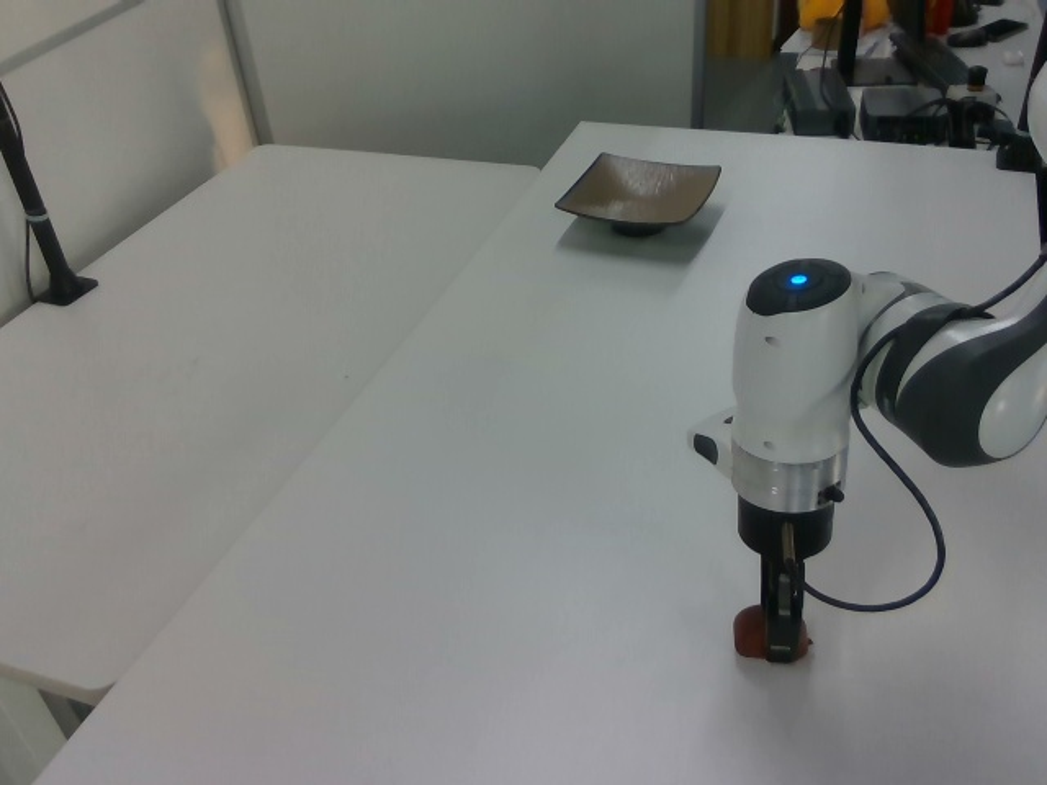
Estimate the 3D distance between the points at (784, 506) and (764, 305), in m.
0.16
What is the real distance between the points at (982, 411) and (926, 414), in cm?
3.4
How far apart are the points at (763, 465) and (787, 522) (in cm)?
6.9
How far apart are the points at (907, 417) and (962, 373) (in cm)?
5.3
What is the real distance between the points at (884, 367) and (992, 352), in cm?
7.5
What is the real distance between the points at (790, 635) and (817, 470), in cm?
15.3
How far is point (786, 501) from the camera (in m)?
0.74
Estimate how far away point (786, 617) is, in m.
0.78
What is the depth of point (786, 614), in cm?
77.9
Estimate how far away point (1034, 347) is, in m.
0.65
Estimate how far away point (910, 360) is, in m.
0.68
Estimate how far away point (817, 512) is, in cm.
76.9
